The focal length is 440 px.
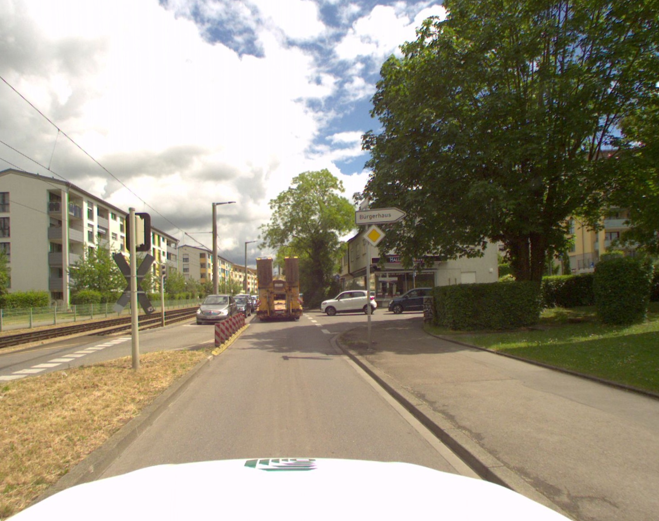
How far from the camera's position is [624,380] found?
643 cm

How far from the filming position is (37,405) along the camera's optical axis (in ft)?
16.9

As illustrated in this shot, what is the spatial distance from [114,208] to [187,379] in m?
57.1

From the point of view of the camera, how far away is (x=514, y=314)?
1411 centimetres

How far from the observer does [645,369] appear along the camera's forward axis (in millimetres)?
6897

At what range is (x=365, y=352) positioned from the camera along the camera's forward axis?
409 inches

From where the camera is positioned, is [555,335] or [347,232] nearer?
[555,335]

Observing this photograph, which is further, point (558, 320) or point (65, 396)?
point (558, 320)

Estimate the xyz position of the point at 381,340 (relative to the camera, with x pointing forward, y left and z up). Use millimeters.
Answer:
(13038, -1451, -2345)

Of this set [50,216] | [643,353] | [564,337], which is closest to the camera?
[643,353]

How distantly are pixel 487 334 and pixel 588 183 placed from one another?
4921mm

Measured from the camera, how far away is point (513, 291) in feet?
46.4

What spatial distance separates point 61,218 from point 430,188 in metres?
43.6

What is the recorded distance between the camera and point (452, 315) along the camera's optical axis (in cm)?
1401

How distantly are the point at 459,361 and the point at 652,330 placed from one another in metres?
4.88

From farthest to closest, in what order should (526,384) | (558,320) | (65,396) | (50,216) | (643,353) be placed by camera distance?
(50,216), (558,320), (643,353), (526,384), (65,396)

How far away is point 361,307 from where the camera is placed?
28.1 meters

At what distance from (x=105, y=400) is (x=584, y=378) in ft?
22.4

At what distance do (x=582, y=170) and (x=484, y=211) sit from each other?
2673 mm

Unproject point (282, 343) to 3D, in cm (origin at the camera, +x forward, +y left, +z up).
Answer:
(1354, 153, -256)

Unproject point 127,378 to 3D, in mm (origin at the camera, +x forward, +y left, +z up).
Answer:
(6859, 3413, -1956)

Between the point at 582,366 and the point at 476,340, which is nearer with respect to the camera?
the point at 582,366

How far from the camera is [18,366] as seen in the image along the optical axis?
28.6ft
